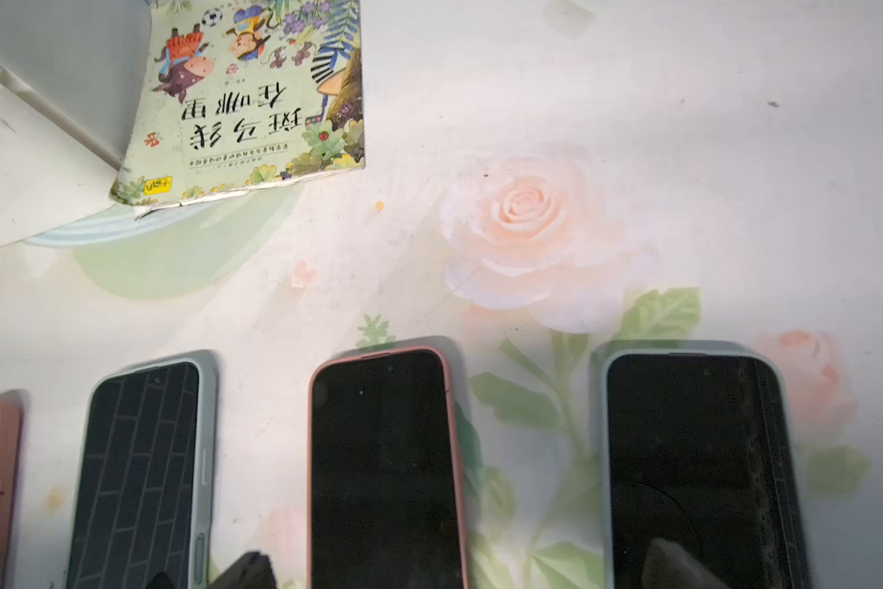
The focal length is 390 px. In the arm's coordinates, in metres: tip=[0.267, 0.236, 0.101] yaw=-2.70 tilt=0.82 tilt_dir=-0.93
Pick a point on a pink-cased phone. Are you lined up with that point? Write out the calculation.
Pink-cased phone: at (376, 354)
Where the gripper would land if lowered straight down: (491, 527)
Error right in the picture ≈ -0.057 m
Error up in the picture ≈ 0.077 m
Picture right, in the arm's axes = (cos(yaw), sin(yaw)) = (cos(-2.70), sin(-2.70)) = (-0.904, -0.427)
Picture up, in the arm's axes = (-sin(yaw), cos(yaw)) = (0.427, -0.904)
Move = error right × picture right + error up × picture up = -0.057 × (-0.904, -0.427) + 0.077 × (0.427, -0.904) = (0.084, -0.045) m
New position = tip + move = (0.267, 0.236) + (0.084, -0.045) = (0.351, 0.191) m
Distance to move = √(0.084² + (-0.045)²) = 0.095 m
Lined up (within 0.02 m)? 0.095 ≥ 0.02, so no
